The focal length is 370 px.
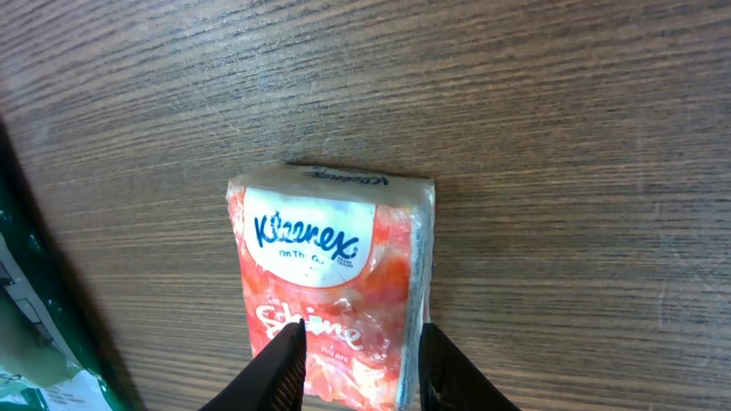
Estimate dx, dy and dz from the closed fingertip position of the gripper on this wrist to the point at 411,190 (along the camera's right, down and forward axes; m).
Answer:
(0.013, -0.039, 0.003)

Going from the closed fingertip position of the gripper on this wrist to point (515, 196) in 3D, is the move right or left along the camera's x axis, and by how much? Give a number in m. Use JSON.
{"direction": "right", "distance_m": 0.042}

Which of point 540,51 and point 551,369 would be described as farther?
point 551,369

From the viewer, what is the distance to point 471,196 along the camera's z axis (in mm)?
105

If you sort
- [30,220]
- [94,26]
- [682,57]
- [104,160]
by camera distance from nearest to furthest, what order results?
[682,57], [94,26], [104,160], [30,220]

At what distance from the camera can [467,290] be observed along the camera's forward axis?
117mm

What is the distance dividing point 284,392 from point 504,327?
75 millimetres

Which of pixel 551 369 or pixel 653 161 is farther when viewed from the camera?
pixel 551 369

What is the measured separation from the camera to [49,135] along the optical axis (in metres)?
0.157

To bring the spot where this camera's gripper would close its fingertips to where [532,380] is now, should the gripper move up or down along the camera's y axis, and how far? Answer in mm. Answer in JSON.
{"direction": "down", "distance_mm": 23}

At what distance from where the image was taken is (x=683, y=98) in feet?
0.264

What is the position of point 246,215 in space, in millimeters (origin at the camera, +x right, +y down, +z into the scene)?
(-31, 3, 99)

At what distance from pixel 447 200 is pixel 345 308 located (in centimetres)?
4.2

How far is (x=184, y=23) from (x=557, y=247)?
130 mm

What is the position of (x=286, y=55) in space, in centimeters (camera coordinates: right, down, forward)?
(-2.2, -4.4, 10.8)

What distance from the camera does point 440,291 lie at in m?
0.120

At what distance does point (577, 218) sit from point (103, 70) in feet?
0.539

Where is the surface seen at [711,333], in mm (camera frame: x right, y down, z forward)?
(92, 34, 97)

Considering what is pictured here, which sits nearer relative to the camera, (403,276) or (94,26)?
(403,276)

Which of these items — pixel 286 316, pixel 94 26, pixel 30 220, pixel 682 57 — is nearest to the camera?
pixel 682 57

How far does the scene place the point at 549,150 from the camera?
9.4 centimetres

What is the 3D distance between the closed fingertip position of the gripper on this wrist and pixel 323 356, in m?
0.020

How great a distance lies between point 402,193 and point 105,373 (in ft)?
0.708

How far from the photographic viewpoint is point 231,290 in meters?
0.154

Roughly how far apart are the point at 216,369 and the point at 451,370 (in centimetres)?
15.1

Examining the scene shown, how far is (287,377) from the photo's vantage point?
7.5 cm

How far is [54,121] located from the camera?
0.502 ft
